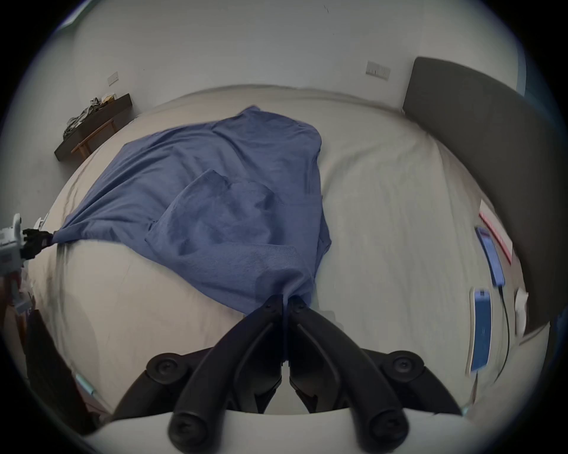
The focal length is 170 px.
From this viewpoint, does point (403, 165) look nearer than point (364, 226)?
No

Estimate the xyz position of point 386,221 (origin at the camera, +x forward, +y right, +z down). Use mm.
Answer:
(222, 153, -8)

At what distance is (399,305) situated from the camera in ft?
0.497

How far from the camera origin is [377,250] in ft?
0.638

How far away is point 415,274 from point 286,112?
0.574 metres

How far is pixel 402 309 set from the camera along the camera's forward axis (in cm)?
14.9

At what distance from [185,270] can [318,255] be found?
0.142 m

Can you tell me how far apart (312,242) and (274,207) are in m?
0.066

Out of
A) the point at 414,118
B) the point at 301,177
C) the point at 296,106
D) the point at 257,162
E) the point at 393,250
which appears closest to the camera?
the point at 393,250

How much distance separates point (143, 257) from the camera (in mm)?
177

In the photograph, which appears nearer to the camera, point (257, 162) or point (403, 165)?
point (257, 162)

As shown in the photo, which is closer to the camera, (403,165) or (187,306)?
(187,306)

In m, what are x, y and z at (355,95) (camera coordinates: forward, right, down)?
(0.874, 0.502, -0.928)

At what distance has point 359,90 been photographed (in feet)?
2.759

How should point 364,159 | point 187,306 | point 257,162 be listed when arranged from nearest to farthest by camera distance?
point 187,306 → point 257,162 → point 364,159

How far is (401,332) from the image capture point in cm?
13.3

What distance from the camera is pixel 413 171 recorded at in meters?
0.316

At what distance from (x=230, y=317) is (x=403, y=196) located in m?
0.330

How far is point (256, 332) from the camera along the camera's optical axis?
0.228ft

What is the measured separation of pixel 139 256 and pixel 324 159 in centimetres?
35.6

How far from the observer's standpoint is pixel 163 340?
0.407 feet

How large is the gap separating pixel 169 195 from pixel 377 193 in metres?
0.345

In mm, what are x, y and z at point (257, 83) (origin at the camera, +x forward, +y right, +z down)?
(870, -180, -991)
